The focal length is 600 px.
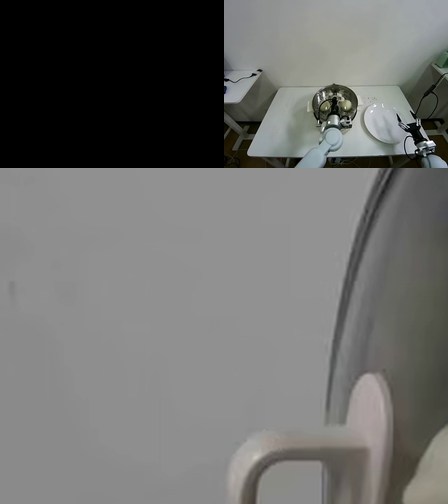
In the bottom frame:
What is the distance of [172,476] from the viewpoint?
523 mm

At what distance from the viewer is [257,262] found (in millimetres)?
535

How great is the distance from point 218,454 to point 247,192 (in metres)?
0.230

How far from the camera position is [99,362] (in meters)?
0.521

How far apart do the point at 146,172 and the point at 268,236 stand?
0.387 ft

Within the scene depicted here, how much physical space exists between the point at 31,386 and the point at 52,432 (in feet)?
0.142

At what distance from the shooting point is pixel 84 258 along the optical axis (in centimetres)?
52.3

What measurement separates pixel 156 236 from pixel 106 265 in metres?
0.050

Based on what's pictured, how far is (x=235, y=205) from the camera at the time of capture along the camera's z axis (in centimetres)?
53.6

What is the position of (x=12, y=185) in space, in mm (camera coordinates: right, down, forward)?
(-181, -128, 519)

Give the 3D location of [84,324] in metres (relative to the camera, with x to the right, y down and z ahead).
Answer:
(-0.121, -0.010, 0.521)

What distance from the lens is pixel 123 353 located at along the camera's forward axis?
20.61 inches

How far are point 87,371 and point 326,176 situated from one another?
0.270m

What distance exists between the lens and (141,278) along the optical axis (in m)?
0.527

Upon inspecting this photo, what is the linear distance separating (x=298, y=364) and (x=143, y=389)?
13.9 centimetres

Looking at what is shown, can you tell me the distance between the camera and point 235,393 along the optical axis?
0.530 meters

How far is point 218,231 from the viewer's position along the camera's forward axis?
1.752ft

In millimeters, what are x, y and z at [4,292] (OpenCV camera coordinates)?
(-189, -36, 515)
